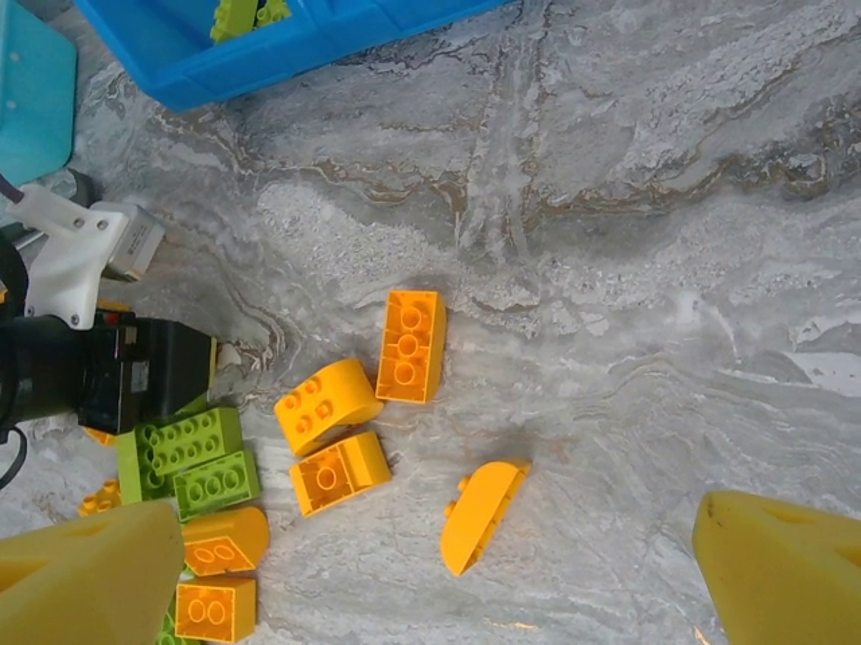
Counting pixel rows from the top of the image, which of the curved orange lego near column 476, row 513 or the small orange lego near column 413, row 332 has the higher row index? The curved orange lego.
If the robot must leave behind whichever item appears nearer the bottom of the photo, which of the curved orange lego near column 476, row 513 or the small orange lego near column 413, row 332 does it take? The small orange lego.
